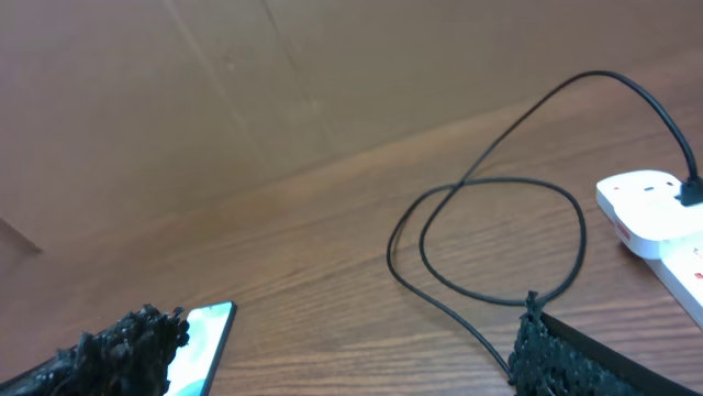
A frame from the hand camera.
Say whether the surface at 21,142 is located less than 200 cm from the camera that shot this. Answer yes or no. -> yes
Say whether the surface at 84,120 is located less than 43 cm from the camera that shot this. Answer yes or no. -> no
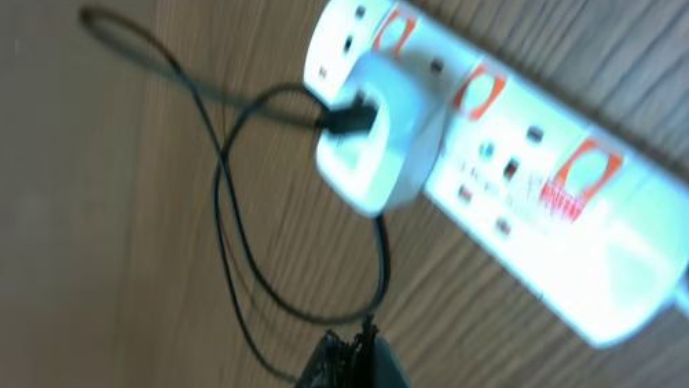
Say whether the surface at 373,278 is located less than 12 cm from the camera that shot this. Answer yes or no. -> no
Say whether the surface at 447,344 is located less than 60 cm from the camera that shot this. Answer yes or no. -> yes
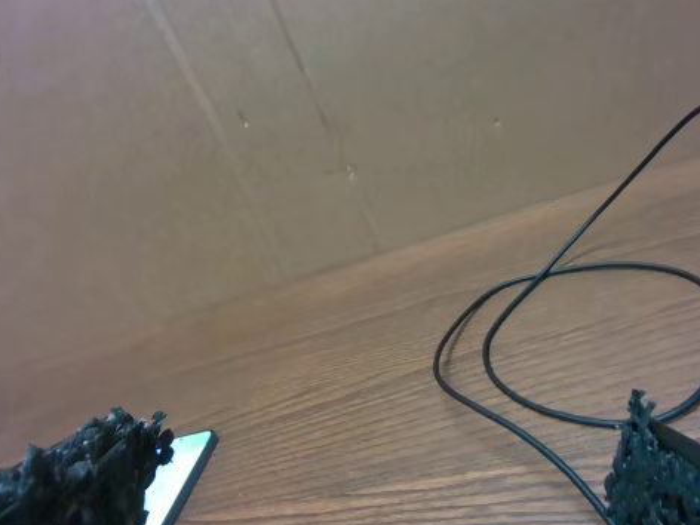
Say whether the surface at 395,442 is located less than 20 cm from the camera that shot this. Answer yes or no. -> no
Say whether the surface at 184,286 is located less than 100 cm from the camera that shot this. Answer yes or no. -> yes
